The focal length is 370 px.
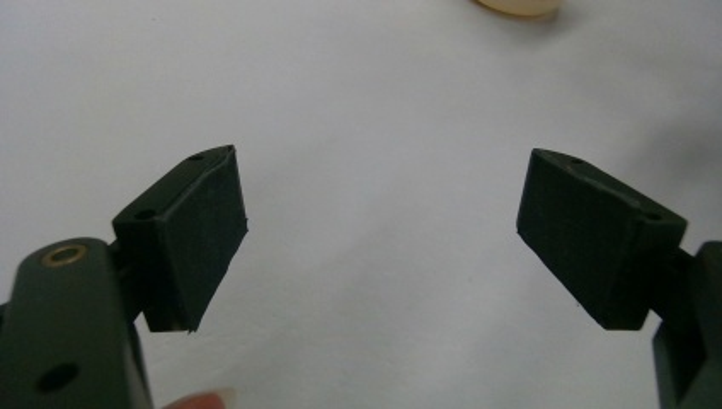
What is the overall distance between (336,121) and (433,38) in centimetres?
12.3

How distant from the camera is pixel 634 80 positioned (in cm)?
28.8

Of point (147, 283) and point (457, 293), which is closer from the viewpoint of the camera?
point (147, 283)

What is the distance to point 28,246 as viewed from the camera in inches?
6.11

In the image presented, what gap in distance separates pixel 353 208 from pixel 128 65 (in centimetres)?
16.9

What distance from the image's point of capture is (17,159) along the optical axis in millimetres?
178

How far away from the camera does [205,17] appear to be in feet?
0.864

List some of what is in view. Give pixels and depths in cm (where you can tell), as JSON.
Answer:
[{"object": "small brass ring", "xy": [65, 253]}, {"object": "white worktop", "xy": [375, 109], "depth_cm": 23.2}]

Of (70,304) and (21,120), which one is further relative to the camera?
(21,120)

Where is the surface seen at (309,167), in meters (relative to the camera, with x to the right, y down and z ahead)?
(-0.028, -0.020, 0.199)

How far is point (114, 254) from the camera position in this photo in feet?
0.230

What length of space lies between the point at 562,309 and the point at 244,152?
17.7 centimetres

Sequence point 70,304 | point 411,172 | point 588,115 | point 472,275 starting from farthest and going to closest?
1. point 588,115
2. point 411,172
3. point 472,275
4. point 70,304

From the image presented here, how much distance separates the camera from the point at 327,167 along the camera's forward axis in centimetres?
20.1

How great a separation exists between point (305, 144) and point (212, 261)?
0.433ft

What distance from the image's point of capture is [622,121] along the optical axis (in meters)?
0.257

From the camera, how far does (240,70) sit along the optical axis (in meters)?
0.236

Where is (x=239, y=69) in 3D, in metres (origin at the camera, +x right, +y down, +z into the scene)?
(-0.078, -0.087, 0.237)
